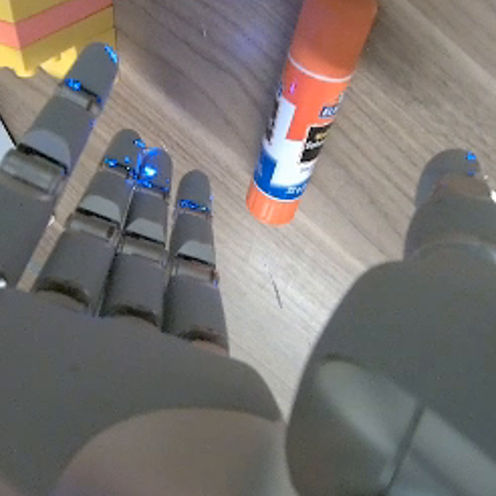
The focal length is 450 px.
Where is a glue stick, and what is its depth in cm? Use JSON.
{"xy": [309, 103], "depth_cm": 18.1}
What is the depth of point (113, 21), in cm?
23.1
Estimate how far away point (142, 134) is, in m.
0.27
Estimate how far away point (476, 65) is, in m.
0.17
